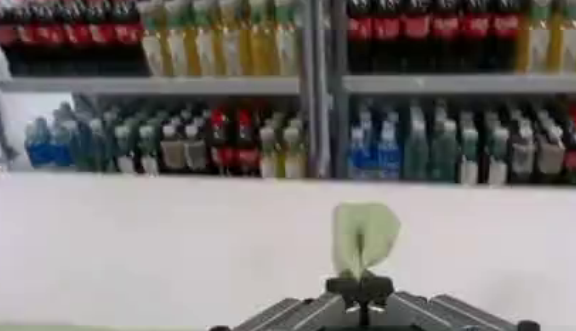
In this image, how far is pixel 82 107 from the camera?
162.8 centimetres

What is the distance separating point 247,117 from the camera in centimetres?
133.9

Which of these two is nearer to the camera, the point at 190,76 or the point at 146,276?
the point at 146,276

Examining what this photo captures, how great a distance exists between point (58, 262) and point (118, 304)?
3.94 inches

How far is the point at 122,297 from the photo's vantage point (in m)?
0.395

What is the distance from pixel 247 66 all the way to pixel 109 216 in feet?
2.698

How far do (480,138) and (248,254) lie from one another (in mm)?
997

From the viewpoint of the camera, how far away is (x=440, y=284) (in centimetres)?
36.8

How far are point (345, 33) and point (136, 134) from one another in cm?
69.8

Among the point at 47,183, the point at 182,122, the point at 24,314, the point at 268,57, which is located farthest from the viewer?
the point at 182,122

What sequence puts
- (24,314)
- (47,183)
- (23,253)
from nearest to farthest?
(24,314), (23,253), (47,183)

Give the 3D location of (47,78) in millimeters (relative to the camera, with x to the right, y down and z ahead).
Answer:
(-648, -234, 1378)

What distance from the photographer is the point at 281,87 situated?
1236 millimetres

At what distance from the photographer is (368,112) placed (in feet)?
4.520

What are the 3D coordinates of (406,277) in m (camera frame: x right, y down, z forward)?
(0.099, 0.094, 0.380)

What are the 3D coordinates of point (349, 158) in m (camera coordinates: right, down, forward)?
(0.170, -0.019, 1.269)

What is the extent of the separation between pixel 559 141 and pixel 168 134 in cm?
106.3

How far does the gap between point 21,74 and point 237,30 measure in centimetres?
64.6

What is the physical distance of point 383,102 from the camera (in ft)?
4.674

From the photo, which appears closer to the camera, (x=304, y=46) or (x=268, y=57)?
(x=304, y=46)

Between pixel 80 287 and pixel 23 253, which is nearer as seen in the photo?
pixel 80 287

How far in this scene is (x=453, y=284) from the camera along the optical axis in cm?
36.5

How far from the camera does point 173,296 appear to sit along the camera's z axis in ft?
1.278
